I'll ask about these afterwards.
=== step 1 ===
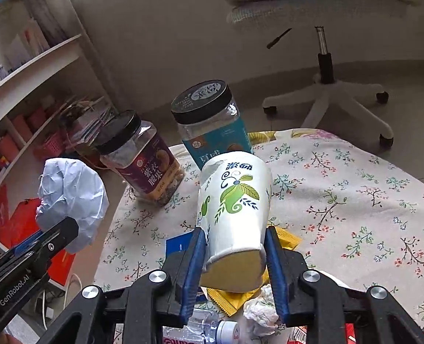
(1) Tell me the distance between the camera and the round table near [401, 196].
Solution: I'd say 9.9 inches.
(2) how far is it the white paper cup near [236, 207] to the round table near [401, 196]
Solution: My estimate is 11.9 inches.
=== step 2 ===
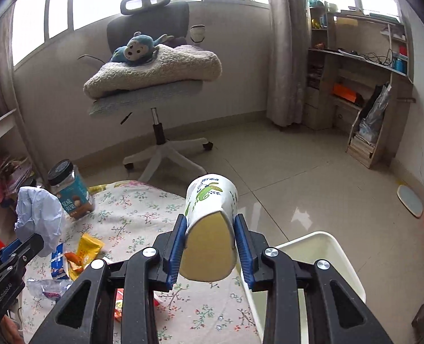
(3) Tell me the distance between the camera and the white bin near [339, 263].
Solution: Roughly 10.3 inches.
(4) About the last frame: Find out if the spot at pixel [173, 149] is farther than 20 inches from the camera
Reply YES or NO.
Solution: YES.
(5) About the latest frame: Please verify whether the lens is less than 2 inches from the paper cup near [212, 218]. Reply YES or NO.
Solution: NO.
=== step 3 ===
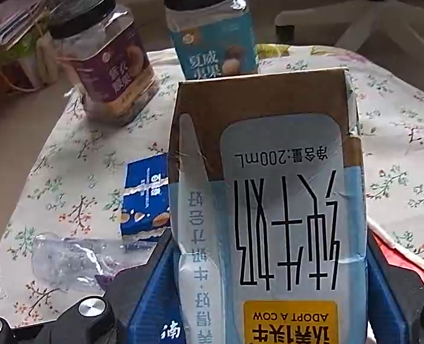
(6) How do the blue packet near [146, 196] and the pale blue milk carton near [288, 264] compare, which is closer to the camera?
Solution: Pretty sure it's the pale blue milk carton.
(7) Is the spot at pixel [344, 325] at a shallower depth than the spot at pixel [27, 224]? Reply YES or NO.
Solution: YES.
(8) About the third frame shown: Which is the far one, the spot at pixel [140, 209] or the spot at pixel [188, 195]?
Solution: It's the spot at pixel [140, 209].
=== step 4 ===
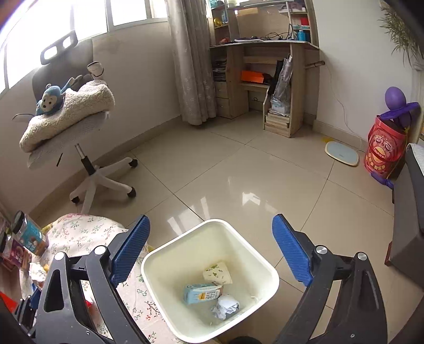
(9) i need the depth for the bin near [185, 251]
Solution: About 14.0 inches.
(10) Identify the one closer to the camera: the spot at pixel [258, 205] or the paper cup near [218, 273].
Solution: Looks like the paper cup near [218, 273].
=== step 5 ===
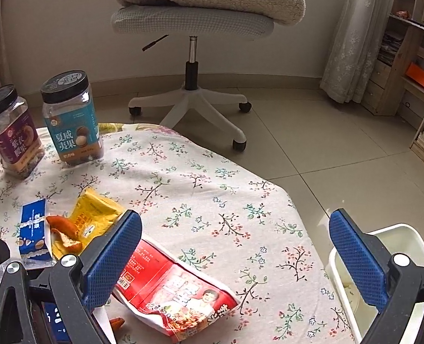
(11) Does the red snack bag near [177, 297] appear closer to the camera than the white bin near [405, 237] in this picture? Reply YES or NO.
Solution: YES.
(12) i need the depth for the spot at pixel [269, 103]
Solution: Roughly 47.0 inches from the viewpoint.
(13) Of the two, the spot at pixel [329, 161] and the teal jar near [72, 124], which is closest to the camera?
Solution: The teal jar near [72, 124], it seems.
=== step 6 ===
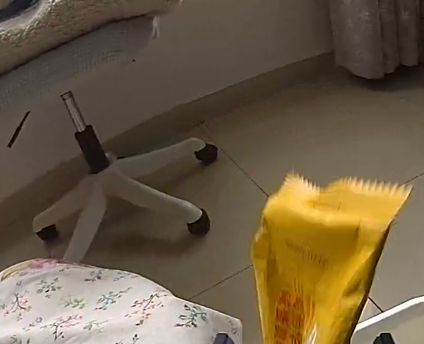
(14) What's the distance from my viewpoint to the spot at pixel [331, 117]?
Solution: About 47.3 inches from the camera.
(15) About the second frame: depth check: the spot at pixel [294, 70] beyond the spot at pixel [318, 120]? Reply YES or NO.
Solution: NO.
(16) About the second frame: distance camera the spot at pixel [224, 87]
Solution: Looks like 49.3 inches.
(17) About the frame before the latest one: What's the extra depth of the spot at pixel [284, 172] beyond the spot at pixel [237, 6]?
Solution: 12.9 inches behind.
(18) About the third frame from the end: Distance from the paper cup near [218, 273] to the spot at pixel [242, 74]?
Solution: 59.4 inches
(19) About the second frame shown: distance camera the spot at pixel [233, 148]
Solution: Approximately 44.7 inches.
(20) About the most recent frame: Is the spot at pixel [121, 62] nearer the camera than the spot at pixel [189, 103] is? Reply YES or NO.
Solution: YES.
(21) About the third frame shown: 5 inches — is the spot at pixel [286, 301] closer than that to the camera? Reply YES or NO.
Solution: YES.
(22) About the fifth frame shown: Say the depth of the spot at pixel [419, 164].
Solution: I'd say 34.8 inches.
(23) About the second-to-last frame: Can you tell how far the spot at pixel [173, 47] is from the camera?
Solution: About 43.1 inches from the camera.
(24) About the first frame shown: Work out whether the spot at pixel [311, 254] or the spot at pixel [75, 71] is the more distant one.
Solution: It's the spot at pixel [75, 71].
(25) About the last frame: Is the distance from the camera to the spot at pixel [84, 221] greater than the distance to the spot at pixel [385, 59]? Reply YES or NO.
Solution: NO.
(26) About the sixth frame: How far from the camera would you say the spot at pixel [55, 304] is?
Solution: 19.1 inches.
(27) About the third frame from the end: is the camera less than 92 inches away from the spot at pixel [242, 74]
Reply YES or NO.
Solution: YES.
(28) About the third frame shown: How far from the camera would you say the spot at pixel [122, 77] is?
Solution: I'd say 17.6 inches.
